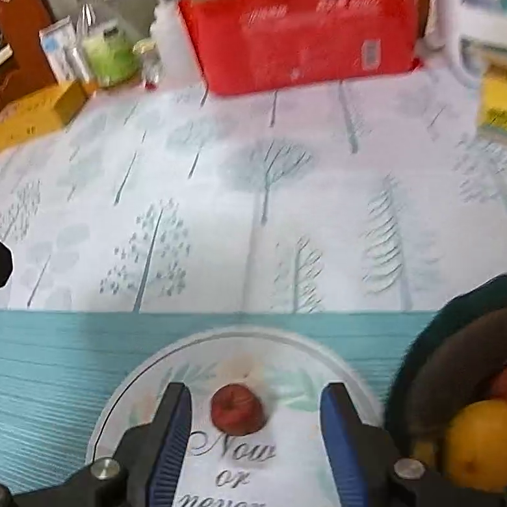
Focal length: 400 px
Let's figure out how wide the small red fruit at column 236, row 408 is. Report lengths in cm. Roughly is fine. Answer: Approx. 3cm.
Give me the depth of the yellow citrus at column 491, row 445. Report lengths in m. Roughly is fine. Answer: Approx. 0.16m.
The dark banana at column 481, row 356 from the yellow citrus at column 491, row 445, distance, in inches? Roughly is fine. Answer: Approx. 2in.
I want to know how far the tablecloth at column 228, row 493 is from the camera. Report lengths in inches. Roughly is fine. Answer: Approx. 9in.
